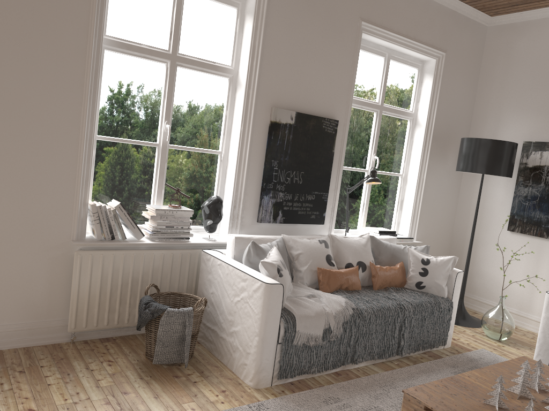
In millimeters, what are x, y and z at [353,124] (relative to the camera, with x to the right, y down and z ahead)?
(743, -763, 4497)

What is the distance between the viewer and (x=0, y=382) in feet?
8.15

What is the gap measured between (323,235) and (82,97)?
80.3 inches

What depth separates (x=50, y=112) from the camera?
9.22 ft

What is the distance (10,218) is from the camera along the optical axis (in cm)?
278

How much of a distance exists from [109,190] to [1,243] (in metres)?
0.76

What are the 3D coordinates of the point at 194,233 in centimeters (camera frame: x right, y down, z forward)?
(-62, 22, 368)

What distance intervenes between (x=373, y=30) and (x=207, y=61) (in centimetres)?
160

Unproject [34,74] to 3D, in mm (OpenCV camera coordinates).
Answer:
(-1379, -756, 2732)

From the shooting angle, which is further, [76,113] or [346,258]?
[346,258]

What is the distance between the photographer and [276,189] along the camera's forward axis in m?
3.80

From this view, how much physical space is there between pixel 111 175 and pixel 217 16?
1423mm

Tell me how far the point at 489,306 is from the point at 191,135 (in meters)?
3.55

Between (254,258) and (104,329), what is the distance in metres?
1.14

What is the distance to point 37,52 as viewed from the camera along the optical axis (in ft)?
8.93

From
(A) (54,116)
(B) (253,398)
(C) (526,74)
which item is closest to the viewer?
(B) (253,398)

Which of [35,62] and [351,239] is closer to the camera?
[35,62]

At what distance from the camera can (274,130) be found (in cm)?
369

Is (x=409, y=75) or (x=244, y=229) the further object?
(x=409, y=75)

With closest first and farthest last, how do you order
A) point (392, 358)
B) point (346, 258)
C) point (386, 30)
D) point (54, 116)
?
point (54, 116), point (392, 358), point (346, 258), point (386, 30)

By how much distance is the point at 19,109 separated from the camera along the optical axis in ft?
8.91

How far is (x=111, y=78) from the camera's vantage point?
3178 mm

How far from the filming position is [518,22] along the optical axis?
484 cm
